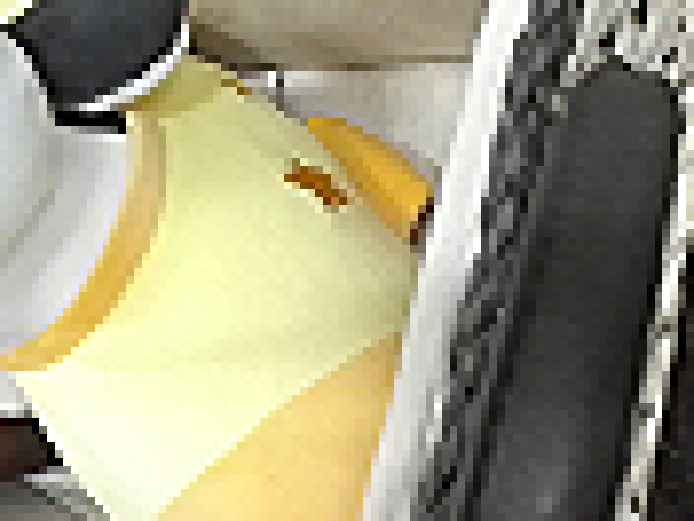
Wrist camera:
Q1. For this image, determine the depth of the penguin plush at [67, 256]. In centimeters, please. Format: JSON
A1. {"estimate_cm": 18.0}

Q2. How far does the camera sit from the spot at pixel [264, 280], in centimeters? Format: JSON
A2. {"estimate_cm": 19.4}

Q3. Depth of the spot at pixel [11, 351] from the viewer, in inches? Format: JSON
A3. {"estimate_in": 7.6}

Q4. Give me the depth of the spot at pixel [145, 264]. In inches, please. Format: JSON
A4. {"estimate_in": 7.5}

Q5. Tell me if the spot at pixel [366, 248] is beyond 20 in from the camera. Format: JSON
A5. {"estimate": false}

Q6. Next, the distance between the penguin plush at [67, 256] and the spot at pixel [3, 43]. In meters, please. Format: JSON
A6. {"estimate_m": 0.056}

